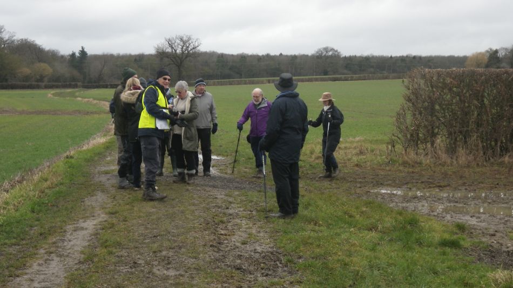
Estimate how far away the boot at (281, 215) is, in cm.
1040.0
